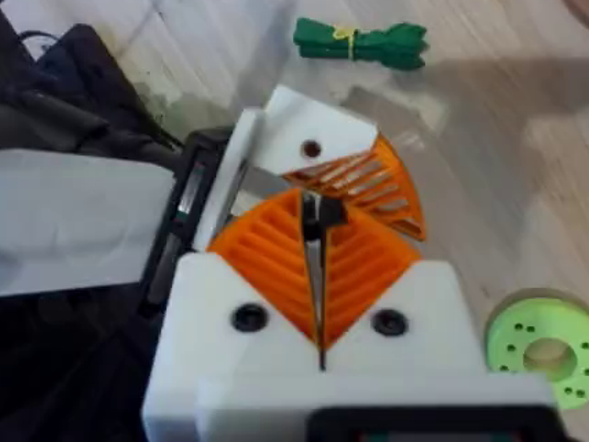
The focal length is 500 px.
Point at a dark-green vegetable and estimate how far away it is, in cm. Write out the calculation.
Position in the image: (359, 40)
Edges: (293, 42), (426, 47)
Apparent size = √((426 − 293)² + (47 − 42)²) = 133 px
Physical size ≈ 9.9 cm
Depth = focal length × physical size / apparent size = 500 × 9.9 / 133 = 37.2 cm
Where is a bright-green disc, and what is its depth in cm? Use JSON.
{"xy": [548, 350], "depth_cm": 39.5}
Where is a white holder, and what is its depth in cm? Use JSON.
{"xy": [284, 127], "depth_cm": 23.3}
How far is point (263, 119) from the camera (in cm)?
22.9
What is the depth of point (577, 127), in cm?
36.5
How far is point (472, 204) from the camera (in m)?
0.395
